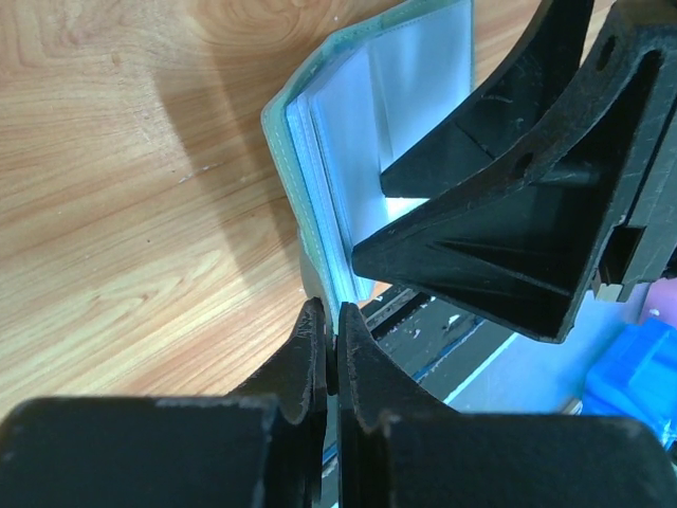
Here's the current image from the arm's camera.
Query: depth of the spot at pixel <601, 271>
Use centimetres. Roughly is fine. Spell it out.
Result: Fifteen centimetres
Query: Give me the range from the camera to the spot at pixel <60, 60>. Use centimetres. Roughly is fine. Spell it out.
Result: Thirteen centimetres
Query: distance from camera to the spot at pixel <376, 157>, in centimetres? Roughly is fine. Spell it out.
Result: Twenty-one centimetres
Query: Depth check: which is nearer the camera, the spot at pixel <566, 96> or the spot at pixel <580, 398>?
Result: The spot at pixel <566, 96>
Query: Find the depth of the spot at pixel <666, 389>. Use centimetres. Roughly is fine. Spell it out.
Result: Seventy-two centimetres
